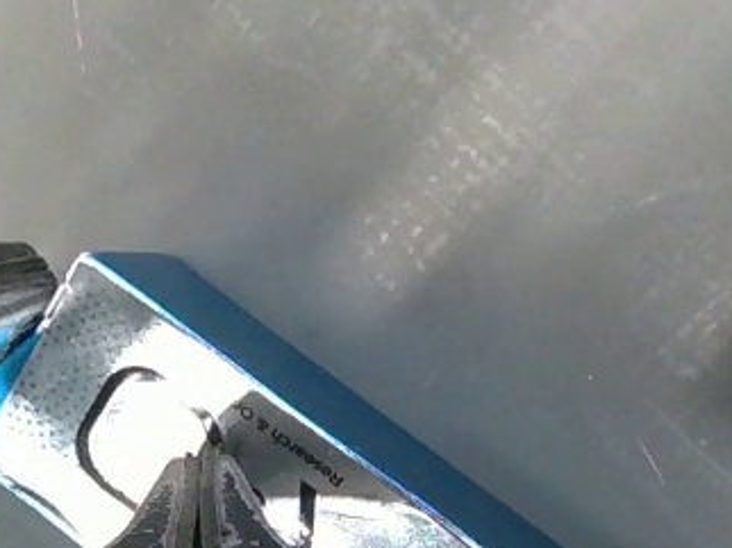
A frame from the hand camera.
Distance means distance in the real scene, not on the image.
> What's the distance between the spot at pixel (x=228, y=112) and the spot at pixel (x=680, y=178)?
Around 8.0 cm
> Which one's further back, the spot at pixel (x=144, y=280) or the spot at pixel (x=228, y=112)?
The spot at pixel (x=228, y=112)
> What is the distance between the camera and the spot at pixel (x=76, y=103)?
Around 17.8 cm
> How far does the spot at pixel (x=680, y=178) lie from the point of view of this shot?
Around 15.7 cm
> How far away from the viewer does the spot at pixel (x=87, y=139) sit?
Around 17.9 cm
